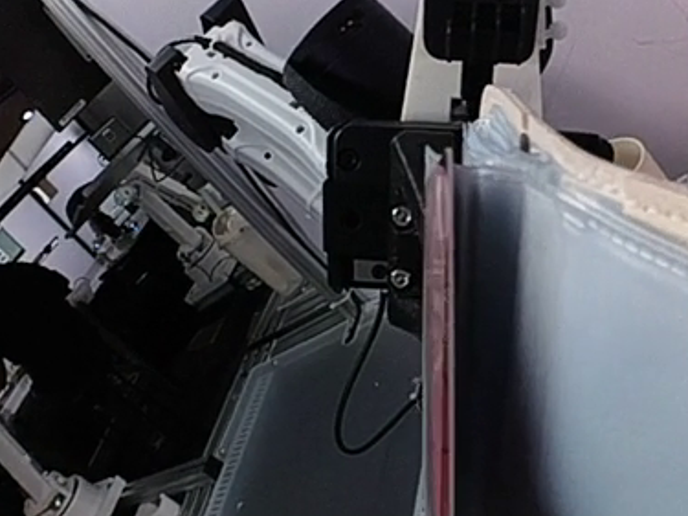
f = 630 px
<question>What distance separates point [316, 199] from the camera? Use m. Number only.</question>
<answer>0.50</answer>
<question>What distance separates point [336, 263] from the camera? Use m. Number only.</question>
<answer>0.23</answer>
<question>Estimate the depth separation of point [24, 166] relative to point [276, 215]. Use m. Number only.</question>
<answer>3.25</answer>
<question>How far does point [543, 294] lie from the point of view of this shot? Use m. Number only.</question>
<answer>0.08</answer>
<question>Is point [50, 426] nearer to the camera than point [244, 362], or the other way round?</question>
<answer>point [244, 362]</answer>
